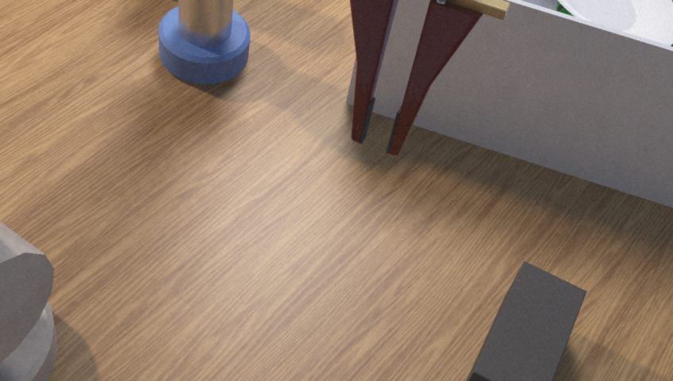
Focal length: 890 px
Query: Please report the distance between the lens and pixel (305, 59). (Unit: metres)
Result: 0.90m
Query: Please report the distance between the lens and pixel (418, 235). (Unit: metres)
Result: 0.78m
Query: Please report the distance between the lens and pixel (20, 306). (Unit: metres)
Result: 0.57m
Query: Please report the distance between the lens and pixel (390, 62). (Unit: metres)
Result: 0.81m
